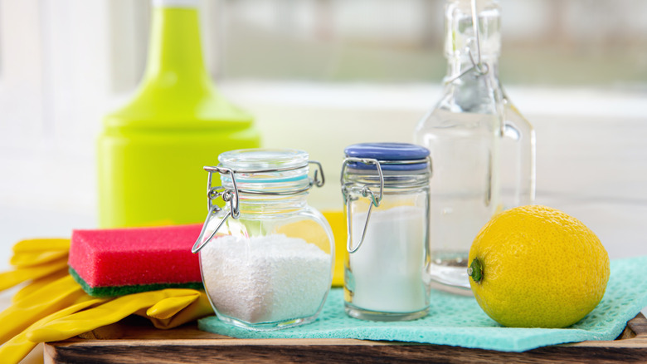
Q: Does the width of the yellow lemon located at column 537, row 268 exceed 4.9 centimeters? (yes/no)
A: yes
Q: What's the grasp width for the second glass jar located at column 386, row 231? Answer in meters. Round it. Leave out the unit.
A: 0.04
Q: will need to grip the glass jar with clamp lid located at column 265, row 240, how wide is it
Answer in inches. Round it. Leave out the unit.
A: 3
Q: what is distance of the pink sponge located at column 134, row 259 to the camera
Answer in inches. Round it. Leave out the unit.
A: 22
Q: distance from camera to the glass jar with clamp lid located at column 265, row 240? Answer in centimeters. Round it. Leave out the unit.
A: 53
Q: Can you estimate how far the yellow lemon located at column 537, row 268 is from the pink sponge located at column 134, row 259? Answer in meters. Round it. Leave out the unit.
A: 0.22
